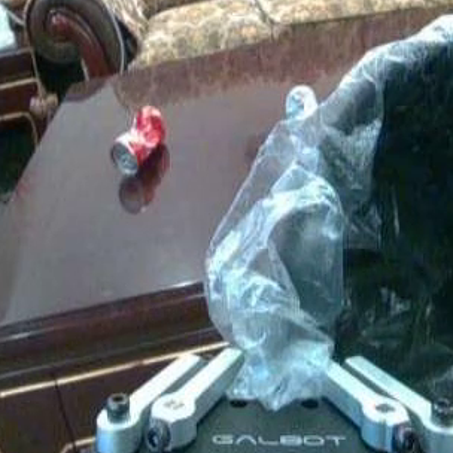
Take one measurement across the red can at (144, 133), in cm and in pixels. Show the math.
True span ~ 12.1 cm
Opposite edges: (116, 165), (161, 115)
Span in pixels = sqrt((161 - 116)**2 + (165 - 115)**2) = 67 px
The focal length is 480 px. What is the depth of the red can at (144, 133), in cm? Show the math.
Depth = focal length * true span / span in pixels = 480 * 12.1 / 67 = 86.7 cm
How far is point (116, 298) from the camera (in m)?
0.587
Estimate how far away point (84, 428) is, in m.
0.684
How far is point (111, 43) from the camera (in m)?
1.664
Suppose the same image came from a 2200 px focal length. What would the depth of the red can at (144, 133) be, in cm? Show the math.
Depth = focal length * true span / span in pixels = 2200 * 12.1 / 67 = 397.3 cm
